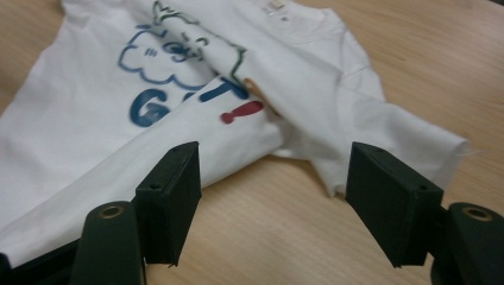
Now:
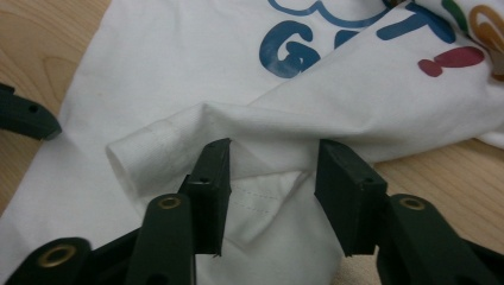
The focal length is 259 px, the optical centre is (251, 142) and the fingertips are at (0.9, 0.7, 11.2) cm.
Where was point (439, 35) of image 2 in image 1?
[238, 95]
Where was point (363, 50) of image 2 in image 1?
[188, 110]
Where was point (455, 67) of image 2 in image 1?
[243, 115]
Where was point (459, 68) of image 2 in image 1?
[245, 116]
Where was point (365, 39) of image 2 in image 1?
[191, 102]
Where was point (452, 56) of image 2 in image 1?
[242, 108]
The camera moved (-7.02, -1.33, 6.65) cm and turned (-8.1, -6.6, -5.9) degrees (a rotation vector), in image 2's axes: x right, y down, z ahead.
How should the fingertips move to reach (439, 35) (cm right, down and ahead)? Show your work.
Match in image 1: (238, 95)
Lens distortion: small
Corrected for the turn = (238, 95) rotated by (8.1, 6.6, 5.9) degrees = (275, 56)
Parallax in x = 275 - 439 = -164 px
Pixels from centre = 275 - 251 = 24 px
Depth = (focal length * move right - pixels from centre * move ahead) / parallax = (259 * (-7.02) - 24 * 6.65) / (-164) = (-1818.18 - 159.6) / (-164) = -1977.78 / (-164) = 12.1 cm
Right of the camera ≈ 8.9 cm
Down from the camera ≈ -5.1 cm
From the fingertips = (right, down, depth) - fingertips = (8.9, -5.1, 12.1) - (0.9, 0.7, 11.2) = (8.0, -5.8, 0.9) cm
Between the fingers? no
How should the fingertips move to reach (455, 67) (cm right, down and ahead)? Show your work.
Match in image 1: (243, 115)
Lens distortion: small
Corrected for the turn = (243, 115) rotated by (8.1, 6.6, 5.9) degrees = (278, 78)
Parallax in x = 278 - 455 = -177 px
Pixels from centre = 278 - 251 = 27 px
Depth = (focal length * move right - pixels from centre * move ahead) / parallax = (259 * (-7.02) - 27 * 6.65) / (-177) = (-1818.18 - 179.55) / (-177) = -1997.73 / (-177) = 11.3 cm
Right of the camera = (x - centre x) * depth / focal length = (455 - 251) * 11.3 / 259 = 8.9 cm
Down from the camera = (y - centre y) * depth / focal length = (67 - 142) * 11.3 / 259 = -3.3 cm
From the fingertips = (right, down, depth) - fingertips = (8.9, -3.3, 11.3) - (0.9, 0.7, 11.2) = (8.0, -4.0, 0.1) cm
Between the fingers? no
